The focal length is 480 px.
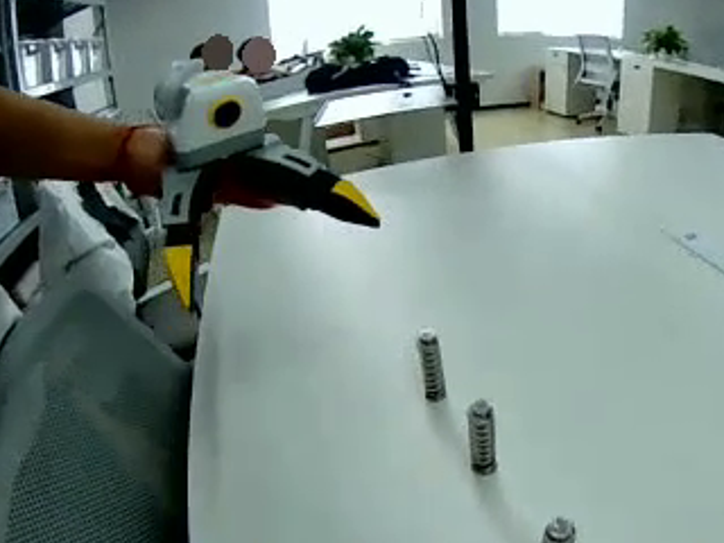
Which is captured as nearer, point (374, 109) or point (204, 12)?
point (374, 109)

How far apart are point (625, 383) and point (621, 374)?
1.1cm

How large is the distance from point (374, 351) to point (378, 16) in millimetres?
4480

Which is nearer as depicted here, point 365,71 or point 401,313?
point 401,313

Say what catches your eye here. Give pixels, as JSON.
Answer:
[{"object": "grey mesh chair", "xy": [28, 507]}]

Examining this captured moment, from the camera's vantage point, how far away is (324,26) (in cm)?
411.6

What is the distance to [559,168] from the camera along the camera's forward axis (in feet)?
2.54

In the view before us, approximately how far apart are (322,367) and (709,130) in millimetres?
4351

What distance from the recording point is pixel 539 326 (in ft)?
1.31

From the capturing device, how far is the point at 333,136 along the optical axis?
14.886 ft

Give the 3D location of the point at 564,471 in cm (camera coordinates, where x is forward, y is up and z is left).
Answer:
(26.4, -12.7, -12.6)

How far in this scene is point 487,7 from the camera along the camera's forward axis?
167.02 inches

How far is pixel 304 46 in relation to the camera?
4116mm

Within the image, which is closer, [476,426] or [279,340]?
[476,426]

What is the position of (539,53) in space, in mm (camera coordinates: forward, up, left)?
(4503, 2412, -1726)

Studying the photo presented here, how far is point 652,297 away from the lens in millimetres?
408

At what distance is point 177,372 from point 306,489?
8.00 inches

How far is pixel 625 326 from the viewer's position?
37.8 cm
